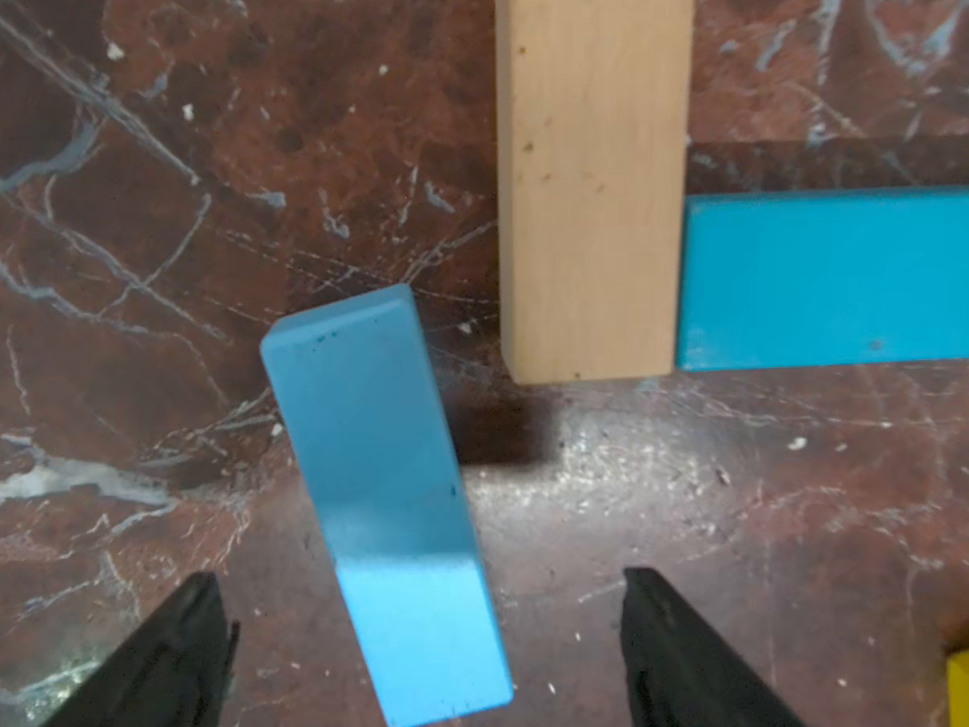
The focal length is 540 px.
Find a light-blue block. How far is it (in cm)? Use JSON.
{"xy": [347, 365], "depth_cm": 9.8}
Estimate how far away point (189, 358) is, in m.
0.11
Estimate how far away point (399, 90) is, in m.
0.10
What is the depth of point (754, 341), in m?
0.10
